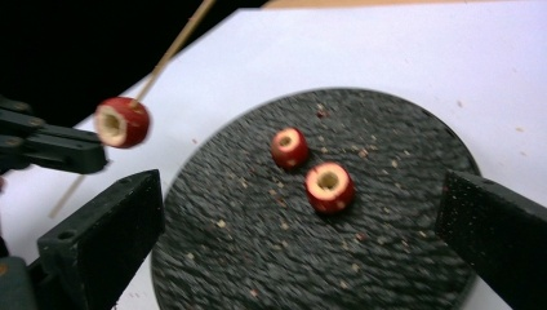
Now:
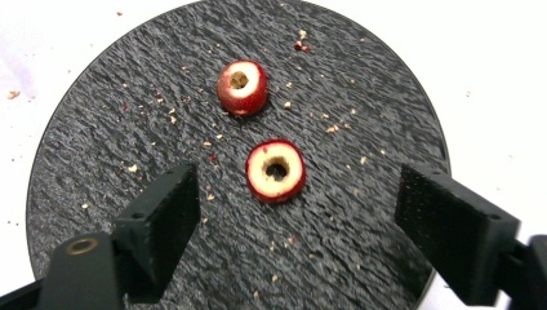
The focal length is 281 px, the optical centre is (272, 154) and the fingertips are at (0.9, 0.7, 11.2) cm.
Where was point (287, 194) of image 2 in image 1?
[342, 195]
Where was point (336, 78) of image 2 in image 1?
[353, 123]
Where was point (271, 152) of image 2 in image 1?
[320, 171]
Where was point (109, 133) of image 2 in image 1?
[202, 204]
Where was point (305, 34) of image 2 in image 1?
[322, 106]
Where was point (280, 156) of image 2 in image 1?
[328, 171]
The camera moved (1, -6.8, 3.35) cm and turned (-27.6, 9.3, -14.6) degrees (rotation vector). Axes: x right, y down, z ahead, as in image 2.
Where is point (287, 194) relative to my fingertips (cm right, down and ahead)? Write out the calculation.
Match in image 1: (342, 195)
Lens distortion: small
With the camera's turn undone = (342, 195) rotated by (27.6, -9.3, 14.6) degrees = (301, 69)
Shift in y = 69 − 194 = -125 px
Pixels from centre = 69 − 154 = -85 px
Depth = (focal length × move down − pixels from centre × move ahead) / shift = (281 × (-6.8) − (-85) × 3.35) / (-125) = (-1910.8 − (-284.75)) / (-125) = -1626.05 / (-125) = 13.0 cm
Right of the camera = (x − centre x) × depth / focal length = (287 − 272) × 13.0 / 281 = 0.7 cm
Down from the camera = (y − centre y) × depth / focal length = (194 − 154) × 13.0 / 281 = 1.9 cm
Offset = (right, down, depth) − fingertips = (0.7, 1.9, 13.0) − (0.9, 0.7, 11.2) = (-0.2, 1.2, 1.8) cm
Would the fingertips close on that exact spot? maybe
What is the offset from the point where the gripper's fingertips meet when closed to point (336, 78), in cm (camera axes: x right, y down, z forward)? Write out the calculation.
Match in image 1: (353, 123)
Lens distortion: small
With the camera's turn undone = (353, 123) rotated by (27.6, -9.3, 14.6) degrees = (339, -8)
Shift in y = -8 − 78 = -86 px
Pixels from centre = -8 − 154 = -162 px
Depth = (focal length × move down − pixels from centre × move ahead) / shift = (281 × (-6.8) − (-162) × 3.35) / (-86) = (-1910.8 − (-542.7)) / (-86) = -1368.1 / (-86) = 15.9 cm
Right of the camera = (x − centre x) × depth / focal length = (336 − 272) × 15.9 / 281 = 3.6 cm
Down from the camera = (y − centre y) × depth / focal length = (78 − 154) × 15.9 / 281 = -4.3 cm
Offset = (right, down, depth) − fingertips = (3.6, -4.3, 15.9) − (0.9, 0.7, 11.2) = (2.7, -5.0, 4.7) cm
Would the fingertips close on that exact spot? no
